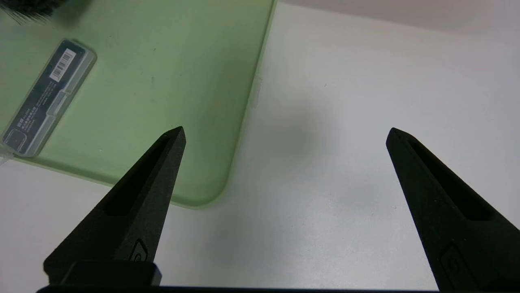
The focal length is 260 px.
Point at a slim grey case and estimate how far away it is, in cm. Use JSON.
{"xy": [46, 99], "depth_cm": 26.4}
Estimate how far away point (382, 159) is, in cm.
25.0
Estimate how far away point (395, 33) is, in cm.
26.4
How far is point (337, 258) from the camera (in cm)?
24.3
